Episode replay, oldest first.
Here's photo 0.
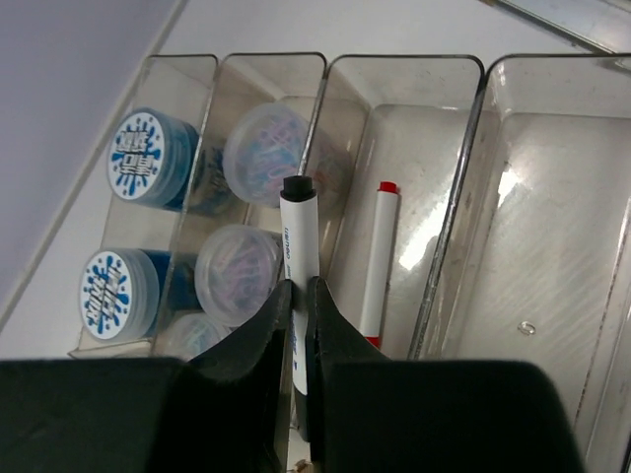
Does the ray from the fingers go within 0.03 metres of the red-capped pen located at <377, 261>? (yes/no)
no

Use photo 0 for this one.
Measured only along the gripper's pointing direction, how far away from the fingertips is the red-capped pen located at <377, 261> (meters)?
0.061

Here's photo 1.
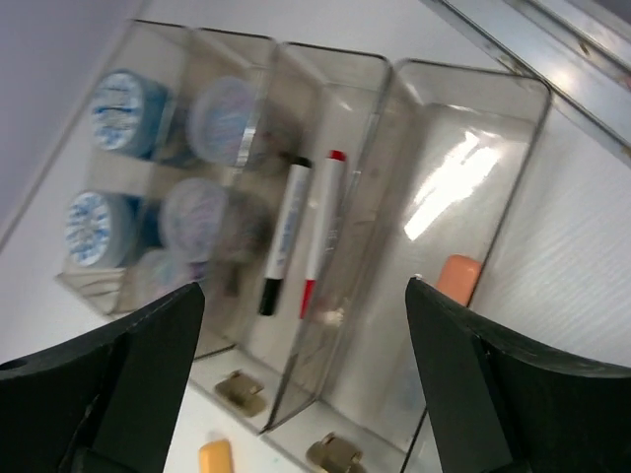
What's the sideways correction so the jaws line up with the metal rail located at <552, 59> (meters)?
right 0.145

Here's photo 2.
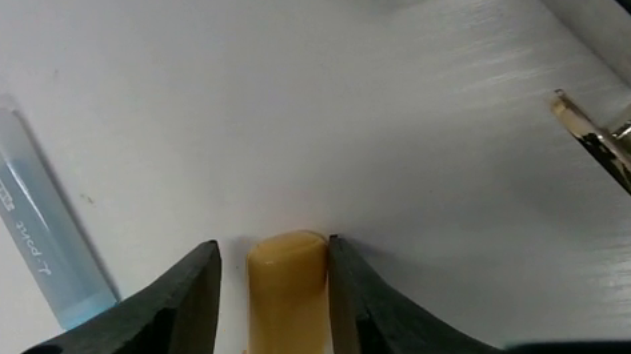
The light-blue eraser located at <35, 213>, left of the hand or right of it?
left

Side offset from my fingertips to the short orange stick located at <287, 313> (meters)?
right 0.004

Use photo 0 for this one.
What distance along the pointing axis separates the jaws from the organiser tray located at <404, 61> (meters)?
0.101

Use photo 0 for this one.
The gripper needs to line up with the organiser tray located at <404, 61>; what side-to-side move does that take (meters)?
right 0.047

